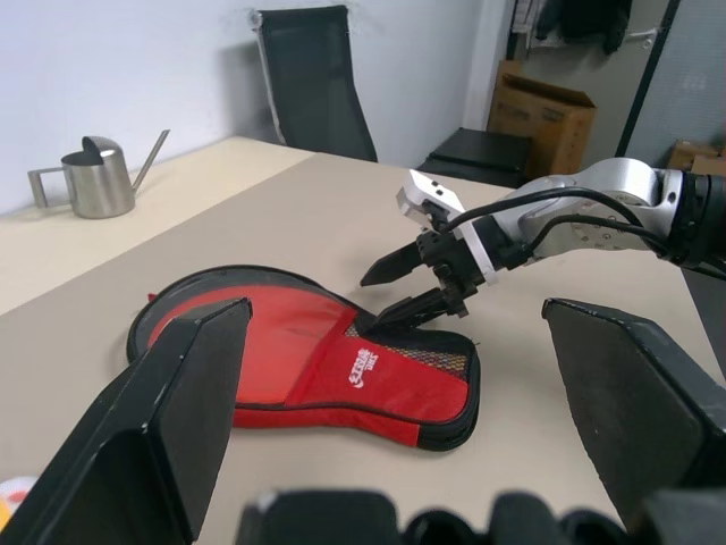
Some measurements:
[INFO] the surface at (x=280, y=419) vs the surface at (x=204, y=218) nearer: the surface at (x=280, y=419)
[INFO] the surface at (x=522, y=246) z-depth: 35 cm
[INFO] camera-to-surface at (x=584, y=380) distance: 9 cm
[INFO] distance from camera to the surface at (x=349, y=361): 35 cm
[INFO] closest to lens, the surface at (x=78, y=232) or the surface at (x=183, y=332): the surface at (x=183, y=332)
